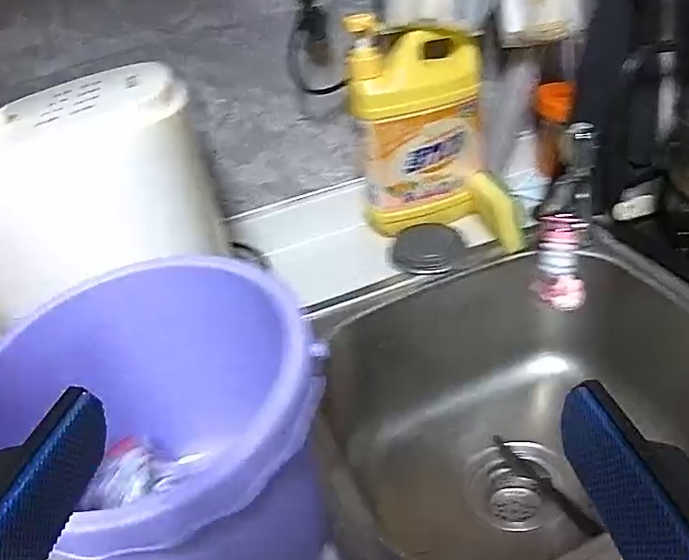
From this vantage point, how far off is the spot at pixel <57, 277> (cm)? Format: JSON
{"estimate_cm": 36.3}
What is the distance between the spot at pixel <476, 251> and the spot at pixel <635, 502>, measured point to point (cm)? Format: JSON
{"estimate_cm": 53.7}
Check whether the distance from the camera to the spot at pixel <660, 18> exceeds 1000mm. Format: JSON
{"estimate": false}
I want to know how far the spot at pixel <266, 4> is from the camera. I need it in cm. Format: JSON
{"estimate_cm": 54.4}
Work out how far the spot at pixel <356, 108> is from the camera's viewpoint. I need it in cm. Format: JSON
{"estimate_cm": 57.0}
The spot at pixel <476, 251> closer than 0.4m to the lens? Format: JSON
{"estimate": false}
